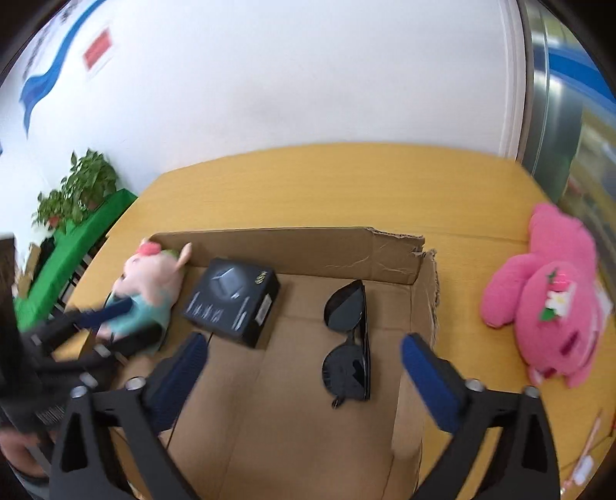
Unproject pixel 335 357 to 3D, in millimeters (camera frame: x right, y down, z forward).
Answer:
(31, 96, 230)

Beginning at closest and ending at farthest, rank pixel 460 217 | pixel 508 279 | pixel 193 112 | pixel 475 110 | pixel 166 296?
pixel 508 279, pixel 166 296, pixel 460 217, pixel 475 110, pixel 193 112

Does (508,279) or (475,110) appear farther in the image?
(475,110)

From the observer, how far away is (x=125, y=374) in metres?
0.271

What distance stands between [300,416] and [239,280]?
182 millimetres

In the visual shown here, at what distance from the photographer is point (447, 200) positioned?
1.291 feet

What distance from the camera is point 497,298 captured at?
0.723ft

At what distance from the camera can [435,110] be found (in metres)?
0.463

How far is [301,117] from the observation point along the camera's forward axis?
1.928 ft

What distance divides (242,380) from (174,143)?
872 millimetres

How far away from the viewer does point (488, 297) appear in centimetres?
23.3

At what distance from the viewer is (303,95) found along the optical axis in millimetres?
529

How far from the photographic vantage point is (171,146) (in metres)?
0.730

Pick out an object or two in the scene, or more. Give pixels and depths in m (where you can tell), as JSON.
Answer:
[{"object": "pink plush", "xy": [547, 296]}, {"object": "bench", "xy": [327, 185], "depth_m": 0.491}]

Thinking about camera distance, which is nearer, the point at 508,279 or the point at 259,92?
the point at 508,279

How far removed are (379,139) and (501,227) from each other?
42.6 centimetres

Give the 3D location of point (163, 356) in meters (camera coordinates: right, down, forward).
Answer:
(-0.212, 0.136, 0.286)

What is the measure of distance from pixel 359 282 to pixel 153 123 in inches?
36.87
